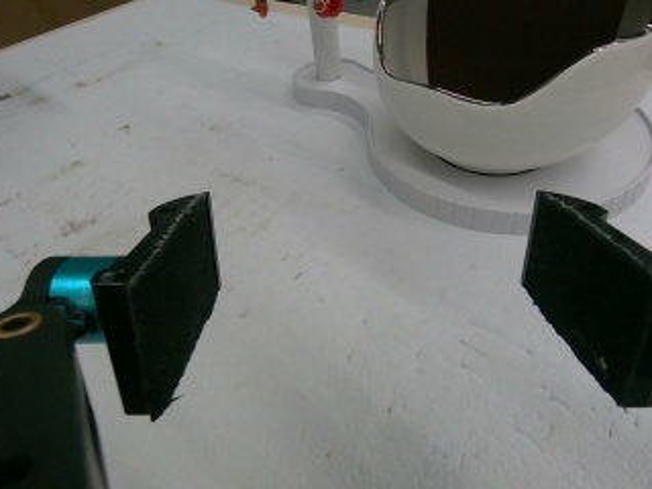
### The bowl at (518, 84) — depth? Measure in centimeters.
The camera is 24.2cm from the bowl at (518, 84).

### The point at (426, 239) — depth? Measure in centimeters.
The camera is 22.7cm from the point at (426, 239).

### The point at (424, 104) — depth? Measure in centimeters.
The camera is 20.0cm from the point at (424, 104).

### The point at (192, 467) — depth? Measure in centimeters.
The camera is 16.0cm from the point at (192, 467).

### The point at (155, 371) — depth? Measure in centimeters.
The camera is 8.0cm from the point at (155, 371).

